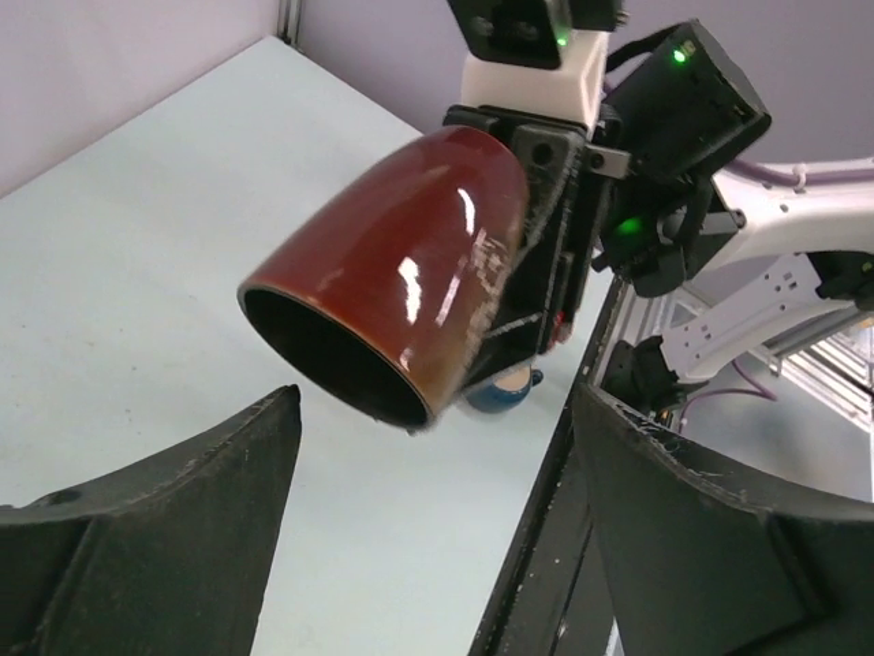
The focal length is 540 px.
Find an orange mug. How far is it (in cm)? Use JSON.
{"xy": [377, 299], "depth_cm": 13.6}
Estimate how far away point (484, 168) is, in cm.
17.1
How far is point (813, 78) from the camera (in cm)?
64.3
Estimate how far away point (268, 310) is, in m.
0.159
